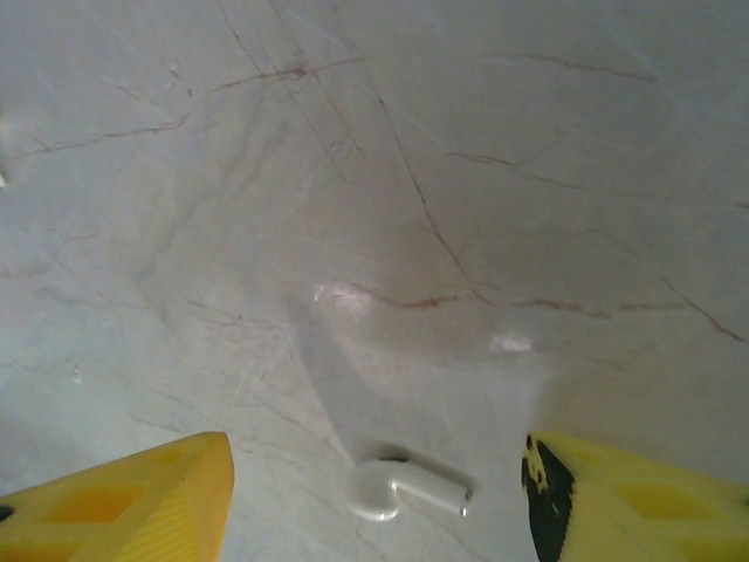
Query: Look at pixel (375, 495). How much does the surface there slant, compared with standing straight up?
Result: About 82°.
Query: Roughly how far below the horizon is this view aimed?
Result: About 56°.
